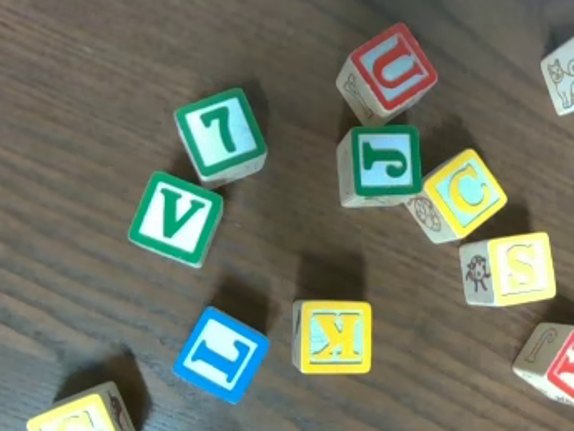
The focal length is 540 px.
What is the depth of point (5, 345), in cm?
23.4
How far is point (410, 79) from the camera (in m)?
0.232
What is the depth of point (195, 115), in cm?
21.8
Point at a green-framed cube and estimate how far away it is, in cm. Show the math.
Position in the image: (180, 208)
Edge pixels: (141, 205), (213, 234)
Span in the image = sqrt((213 - 141)^2 + (234 - 205)^2) = 78 px
Real span: about 3.1 cm
Distance = focal length * real span / span in the image = 540 * 3.1 / 78 = 21.5 cm
